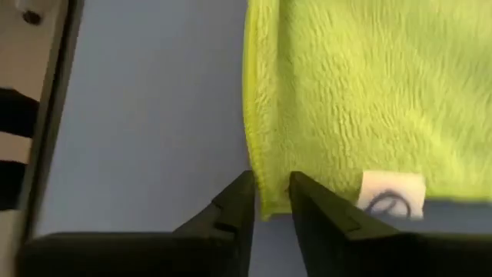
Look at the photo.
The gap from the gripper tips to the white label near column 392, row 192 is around 52 millimetres.
